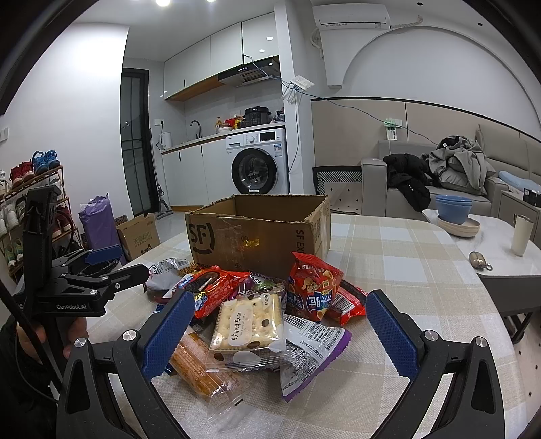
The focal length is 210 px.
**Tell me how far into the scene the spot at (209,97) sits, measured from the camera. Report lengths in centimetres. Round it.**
around 295 centimetres

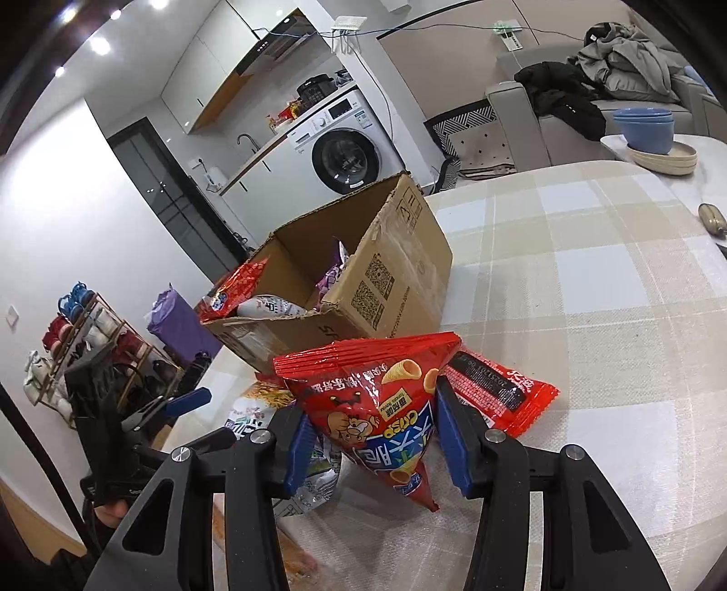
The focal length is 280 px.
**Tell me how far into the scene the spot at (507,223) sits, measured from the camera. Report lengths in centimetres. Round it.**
around 28 centimetres

